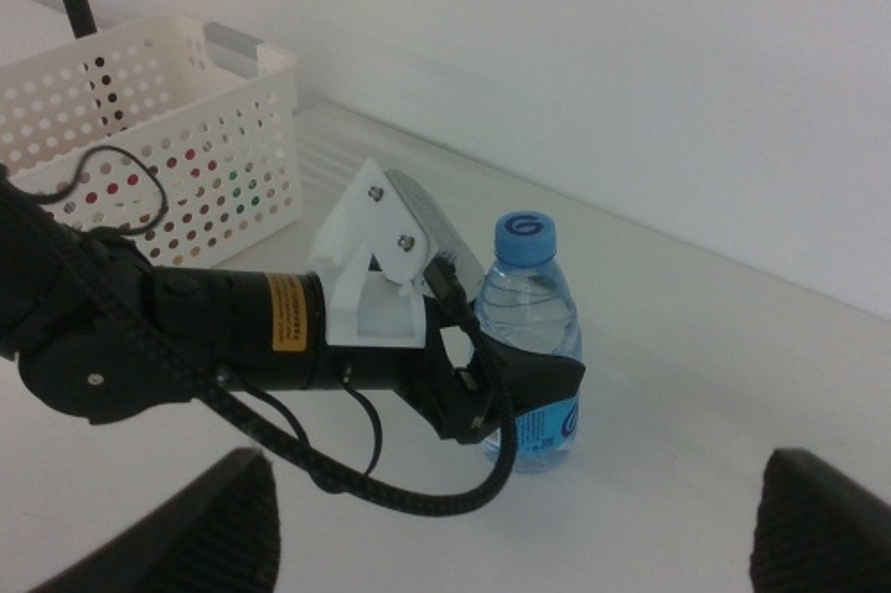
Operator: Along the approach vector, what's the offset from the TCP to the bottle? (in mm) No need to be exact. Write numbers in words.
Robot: Two hundred ninety-two millimetres.
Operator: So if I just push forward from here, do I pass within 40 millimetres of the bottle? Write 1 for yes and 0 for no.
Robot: 0
